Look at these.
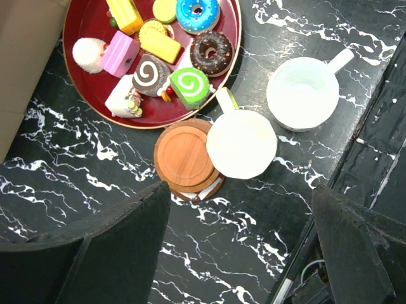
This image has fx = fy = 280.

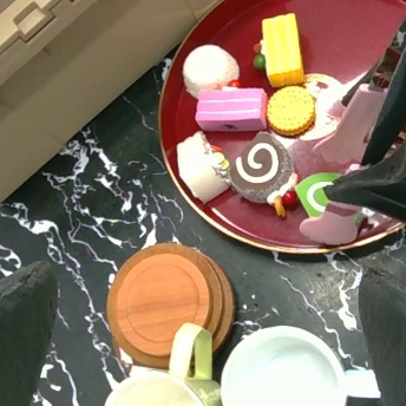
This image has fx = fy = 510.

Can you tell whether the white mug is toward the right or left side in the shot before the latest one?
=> Right.
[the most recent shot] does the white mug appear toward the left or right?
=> Right.
